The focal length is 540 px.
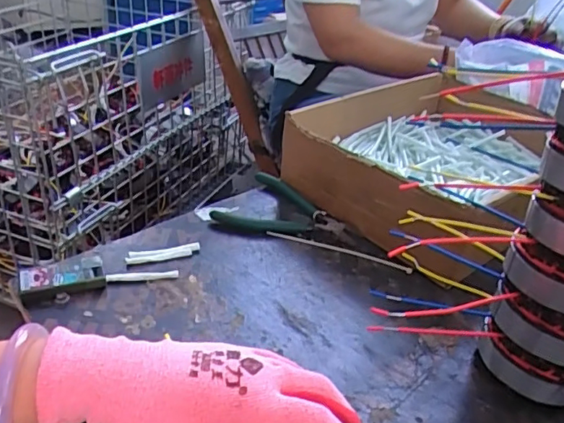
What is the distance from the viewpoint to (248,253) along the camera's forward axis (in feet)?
1.722

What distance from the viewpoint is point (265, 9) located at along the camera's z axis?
1.485 m

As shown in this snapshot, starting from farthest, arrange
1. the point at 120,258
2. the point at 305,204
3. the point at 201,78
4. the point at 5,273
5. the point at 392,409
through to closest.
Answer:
1. the point at 201,78
2. the point at 5,273
3. the point at 305,204
4. the point at 120,258
5. the point at 392,409

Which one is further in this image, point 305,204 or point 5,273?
point 5,273

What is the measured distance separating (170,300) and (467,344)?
0.252 metres

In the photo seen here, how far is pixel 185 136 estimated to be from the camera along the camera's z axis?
1.315 metres

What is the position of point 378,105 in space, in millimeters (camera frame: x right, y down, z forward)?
(123, -135, 693)

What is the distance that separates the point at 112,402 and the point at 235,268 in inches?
9.64

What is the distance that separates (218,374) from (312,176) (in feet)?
1.094

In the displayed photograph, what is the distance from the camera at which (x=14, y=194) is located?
1040mm

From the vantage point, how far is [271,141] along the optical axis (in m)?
1.175

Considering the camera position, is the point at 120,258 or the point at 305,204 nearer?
the point at 120,258

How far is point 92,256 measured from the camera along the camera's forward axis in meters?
0.490

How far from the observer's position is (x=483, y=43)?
728mm

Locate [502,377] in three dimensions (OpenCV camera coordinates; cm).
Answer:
(16.7, 12.5, 41.1)

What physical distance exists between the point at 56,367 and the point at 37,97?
0.725 m

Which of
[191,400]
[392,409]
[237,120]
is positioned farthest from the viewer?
[237,120]

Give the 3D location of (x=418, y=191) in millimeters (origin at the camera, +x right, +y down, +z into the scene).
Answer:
(125, -18, 496)

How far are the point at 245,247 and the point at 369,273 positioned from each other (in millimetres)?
123

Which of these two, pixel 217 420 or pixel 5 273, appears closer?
pixel 217 420

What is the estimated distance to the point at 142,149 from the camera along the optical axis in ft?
3.670

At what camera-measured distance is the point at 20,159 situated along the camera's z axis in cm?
122.0

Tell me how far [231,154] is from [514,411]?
126.7 centimetres
